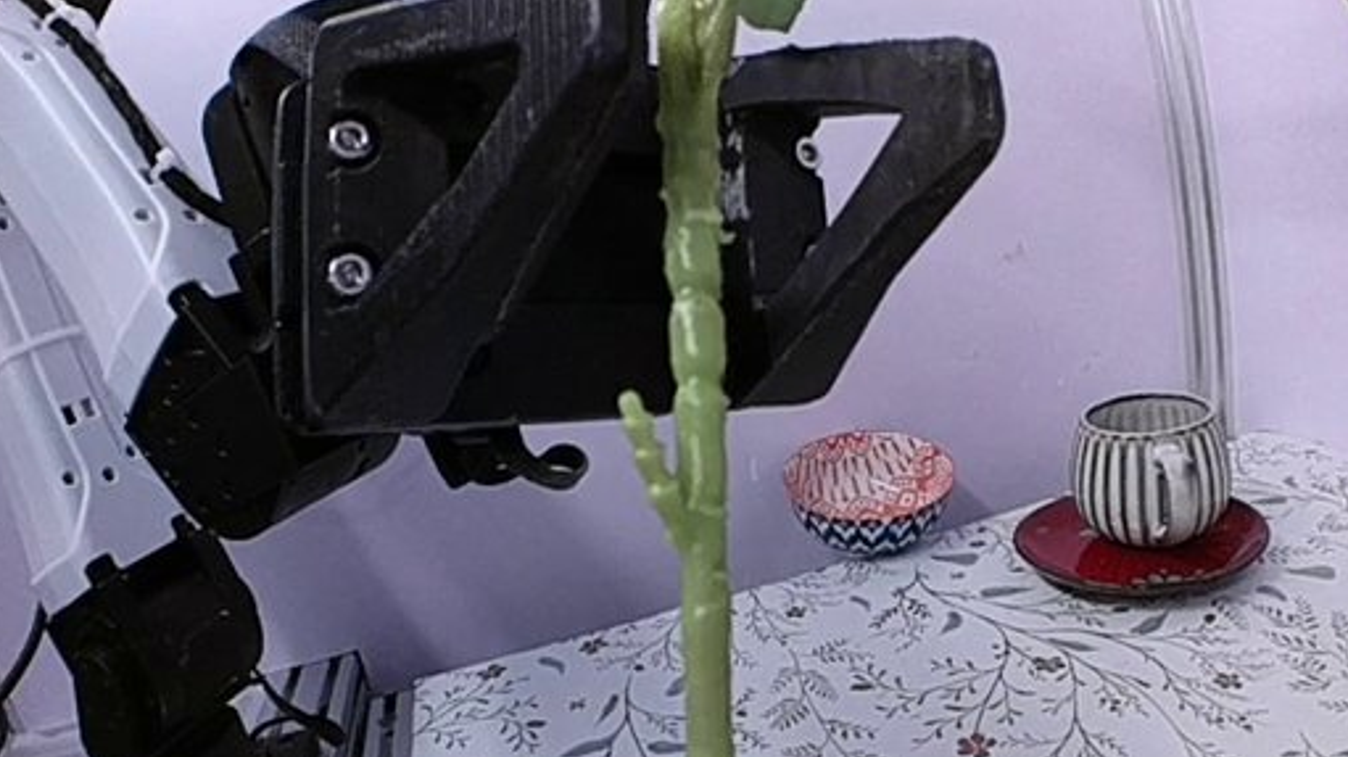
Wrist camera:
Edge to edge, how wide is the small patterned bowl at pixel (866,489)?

About 10.5 centimeters, judging by the image.

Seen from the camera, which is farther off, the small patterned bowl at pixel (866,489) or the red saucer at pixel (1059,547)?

Probably the small patterned bowl.

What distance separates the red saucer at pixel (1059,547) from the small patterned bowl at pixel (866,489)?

My estimate is 14.1 centimeters.

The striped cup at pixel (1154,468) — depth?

Approximately 45.4 centimeters.

